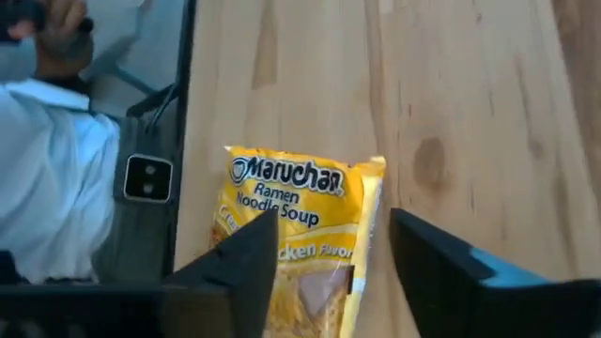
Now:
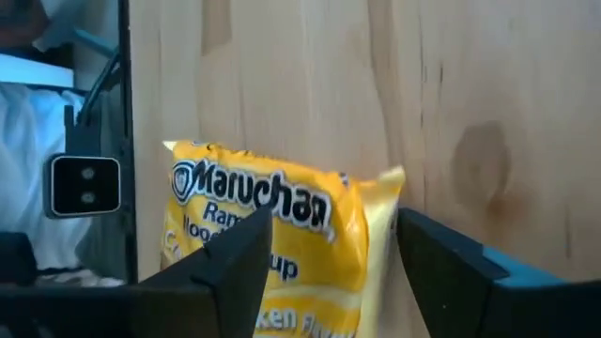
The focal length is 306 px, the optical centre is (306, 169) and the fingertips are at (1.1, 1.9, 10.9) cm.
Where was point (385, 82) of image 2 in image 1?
[377, 113]
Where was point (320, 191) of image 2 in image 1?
[337, 169]
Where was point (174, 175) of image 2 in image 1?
[232, 166]
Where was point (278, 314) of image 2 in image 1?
[303, 250]
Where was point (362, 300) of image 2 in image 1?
[358, 231]
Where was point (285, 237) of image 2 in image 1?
[312, 200]
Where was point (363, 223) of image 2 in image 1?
[361, 187]
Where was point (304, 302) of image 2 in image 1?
[322, 238]
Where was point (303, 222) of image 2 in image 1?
[324, 190]
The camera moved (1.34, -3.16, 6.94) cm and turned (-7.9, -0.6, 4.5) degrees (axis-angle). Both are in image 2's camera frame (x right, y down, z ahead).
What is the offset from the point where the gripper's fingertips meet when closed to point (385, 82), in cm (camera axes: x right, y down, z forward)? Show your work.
Match in image 1: (377, 113)
Lens distortion: small
Corrected for the turn = (377, 113) rotated by (7.9, 0.6, -4.5) degrees = (377, 62)
Shift in y = 62 - 82 = -20 px
Pixels from centre = 62 - 169 = -107 px
Depth = (focal length · move down - pixels from centre · move ahead) / shift = (306 · (-3.16) - (-107) · 6.94) / (-20) = (-966.96 - (-742.58)) / (-20) = -224.38 / (-20) = 11.2 cm
Right of the camera = (x - centre x) · depth / focal length = (385 - 306) · 11.2 / 306 = 2.9 cm
Down from the camera = (y - centre y) · depth / focal length = (82 - 169) · 11.2 / 306 = -3.2 cm
From the fingertips = (right, down, depth) - fingertips = (2.9, -3.2, 11.2) - (1.1, 1.9, 10.9) = (1.8, -5.1, 0.3) cm
Between the fingers? no
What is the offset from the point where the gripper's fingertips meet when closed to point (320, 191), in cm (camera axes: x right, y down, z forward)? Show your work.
Match in image 1: (337, 169)
Lens distortion: small
Corrected for the turn = (337, 169) rotated by (7.9, 0.6, -4.5) degrees = (339, 124)
Shift in y = 124 - 191 = -67 px
Pixels from centre = 124 - 169 = -45 px
Depth = (focal length · move down - pixels from centre · move ahead) / shift = (306 · (-3.16) - (-45) · 6.94) / (-67) = (-966.96 - (-312.3)) / (-67) = -654.66 / (-67) = 9.8 cm
Right of the camera = (x - centre x) · depth / focal length = (320 - 306) · 9.8 / 306 = 0.4 cm
Down from the camera = (y - centre y) · depth / focal length = (191 - 169) · 9.8 / 306 = 0.7 cm
From the fingertips = (right, down, depth) - fingertips = (0.4, 0.7, 9.8) - (1.1, 1.9, 10.9) = (-0.7, -1.2, -1.1) cm
Between the fingers? maybe
